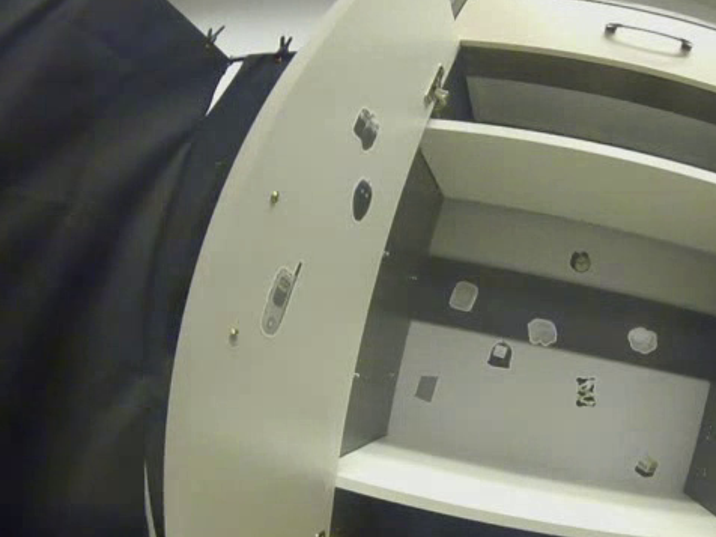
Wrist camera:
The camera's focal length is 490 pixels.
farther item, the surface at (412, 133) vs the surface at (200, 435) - the surface at (412, 133)
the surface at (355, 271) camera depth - 18.3 inches
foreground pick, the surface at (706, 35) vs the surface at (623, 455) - the surface at (706, 35)
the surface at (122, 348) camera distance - 37.8 inches
